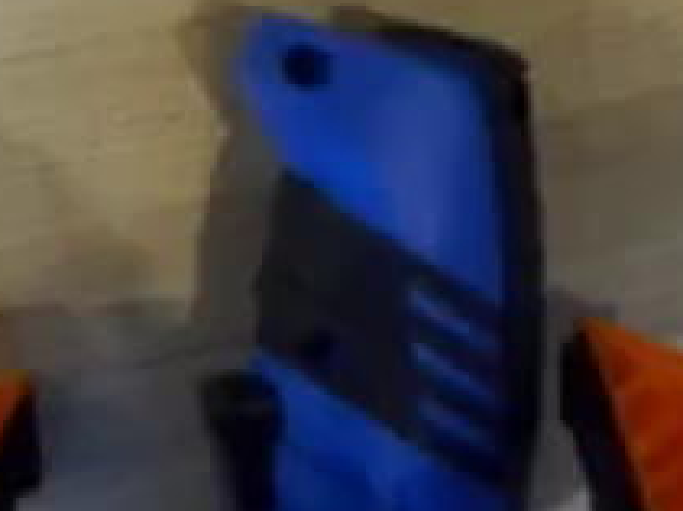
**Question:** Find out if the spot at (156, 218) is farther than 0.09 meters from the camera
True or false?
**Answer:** True

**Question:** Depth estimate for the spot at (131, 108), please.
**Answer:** 19.3 centimeters

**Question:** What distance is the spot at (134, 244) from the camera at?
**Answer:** 19.8 centimeters

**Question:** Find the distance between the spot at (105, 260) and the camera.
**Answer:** 19.8 centimeters

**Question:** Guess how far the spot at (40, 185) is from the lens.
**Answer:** 19.3 centimeters

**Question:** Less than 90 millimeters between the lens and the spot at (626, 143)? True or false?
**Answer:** False

